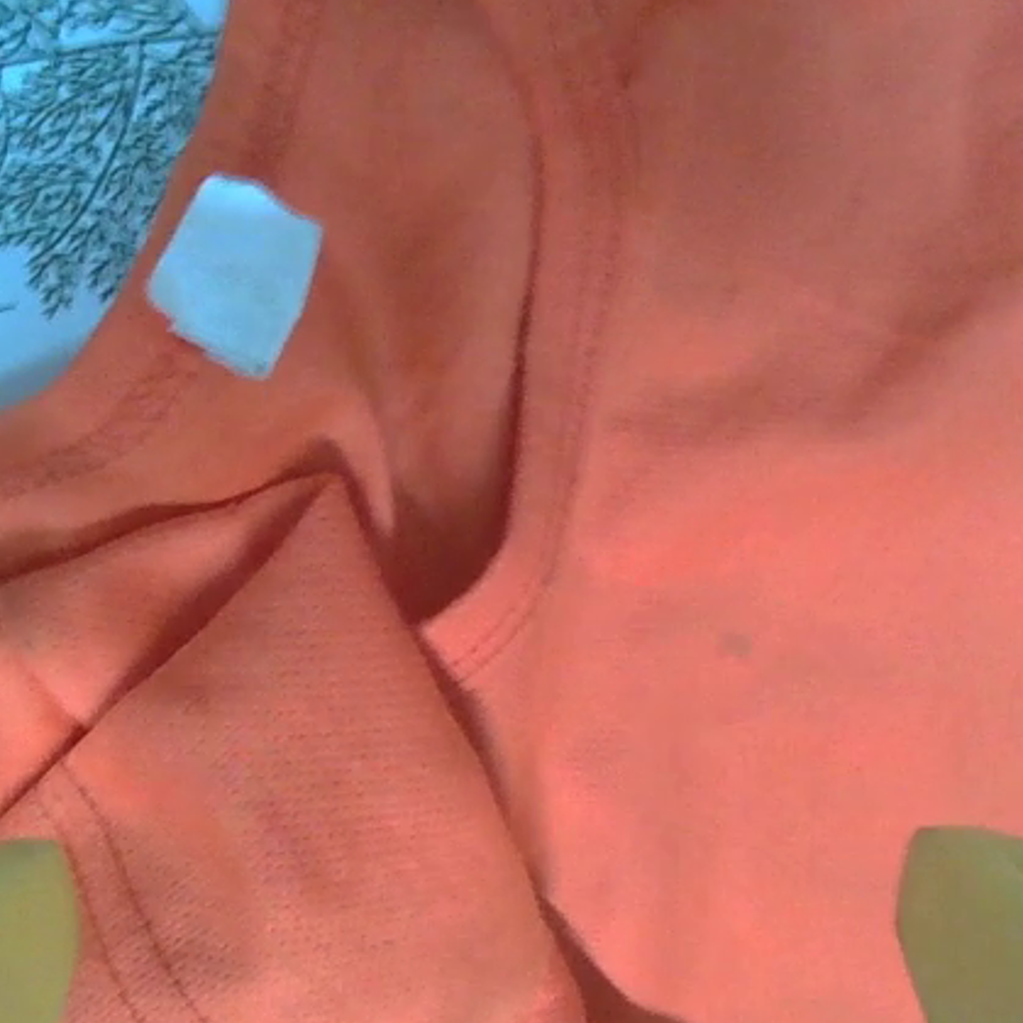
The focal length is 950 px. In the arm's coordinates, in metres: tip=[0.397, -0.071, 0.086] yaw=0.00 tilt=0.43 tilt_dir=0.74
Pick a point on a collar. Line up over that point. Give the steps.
Collar: pixel (567, 308)
Going straight down, the gripper lands at: (367, 699)
Gap right in the picture ≈ 0.039 m
Gap up in the picture ≈ 0.059 m
Picture right, in the arm's axes = (cos(yaw), sin(yaw)) = (cos(0.00), sin(0.00)) = (1.000, 0.000)
Picture up, in the arm's axes = (-sin(yaw), cos(yaw)) = (0.000, 1.000)
Move = gap right × picture right + gap up × picture up = 0.039 × (1.000, 0.000) + 0.059 × (0.000, 1.000) = (0.039, 0.059) m
Target = tip + move = (0.397, -0.071) + (0.039, 0.059) = (0.436, -0.012) m
Distance to move = √(0.039² + 0.059²) = 0.071 m
Lined up to begin with (within 0.02 m)? 0.071 ≥ 0.02, so no
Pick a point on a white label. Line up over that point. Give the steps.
White label: pixel (233, 279)
Going straight down, the gripper lands at: (367, 699)
Gap right in the picture ≈ -0.016 m
Gap up in the picture ≈ 0.063 m
Picture right, in the arm's axes = (cos(yaw), sin(yaw)) = (cos(0.00), sin(0.00)) = (1.000, 0.000)
Picture up, in the arm's axes = (-sin(yaw), cos(yaw)) = (0.000, 1.000)
Move = gap right × picture right + gap up × picture up = -0.016 × (1.000, 0.000) + 0.063 × (0.000, 1.000) = (-0.016, 0.063) m
Target = tip + move = (0.397, -0.071) + (-0.016, 0.063) = (0.381, -0.008) m
Distance to move = √((-0.016)² + 0.063²) = 0.065 m
Lined up to begin with (within 0.02 m)? 0.065 ≥ 0.02, so no
